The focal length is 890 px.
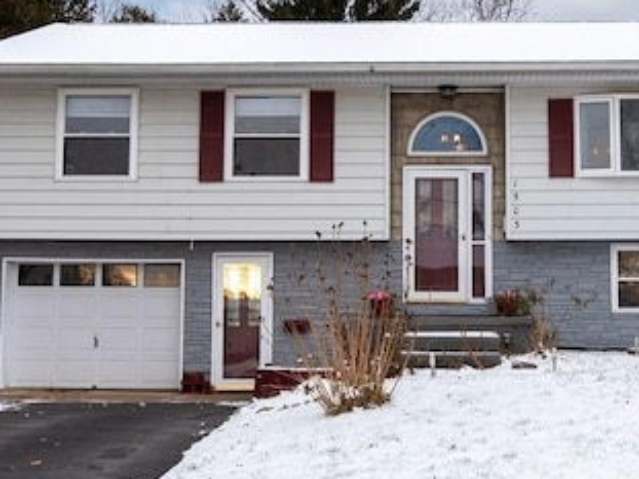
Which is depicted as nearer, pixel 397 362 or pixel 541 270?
pixel 397 362

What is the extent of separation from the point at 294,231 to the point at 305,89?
2112 mm

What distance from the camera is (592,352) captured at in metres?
11.9

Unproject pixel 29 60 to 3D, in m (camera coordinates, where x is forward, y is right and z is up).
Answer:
(13.25, -4.11, 2.56)

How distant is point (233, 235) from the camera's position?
43.3ft

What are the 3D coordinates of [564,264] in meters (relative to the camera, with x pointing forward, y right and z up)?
(12.70, 3.55, -0.36)

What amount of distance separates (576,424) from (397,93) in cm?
775

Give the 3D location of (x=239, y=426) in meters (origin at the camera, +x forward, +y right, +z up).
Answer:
(8.78, -0.76, -1.81)

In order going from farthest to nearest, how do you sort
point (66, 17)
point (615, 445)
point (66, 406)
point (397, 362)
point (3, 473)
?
point (66, 17) → point (66, 406) → point (397, 362) → point (3, 473) → point (615, 445)

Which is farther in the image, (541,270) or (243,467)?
(541,270)

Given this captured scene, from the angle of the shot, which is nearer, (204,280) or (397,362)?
(397,362)

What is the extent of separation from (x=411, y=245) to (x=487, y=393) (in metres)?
5.22

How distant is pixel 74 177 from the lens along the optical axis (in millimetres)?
13552

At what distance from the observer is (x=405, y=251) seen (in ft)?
42.7

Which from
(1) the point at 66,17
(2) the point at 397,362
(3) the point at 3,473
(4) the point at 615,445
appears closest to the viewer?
(4) the point at 615,445

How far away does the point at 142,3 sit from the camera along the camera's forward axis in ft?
103

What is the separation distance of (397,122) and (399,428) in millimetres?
7162

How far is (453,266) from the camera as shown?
12966 millimetres

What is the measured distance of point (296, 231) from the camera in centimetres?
1308

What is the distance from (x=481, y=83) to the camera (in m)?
12.9

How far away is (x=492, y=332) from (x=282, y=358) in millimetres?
3356

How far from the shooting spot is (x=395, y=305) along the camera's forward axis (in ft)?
39.8

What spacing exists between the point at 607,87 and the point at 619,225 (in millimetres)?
2029
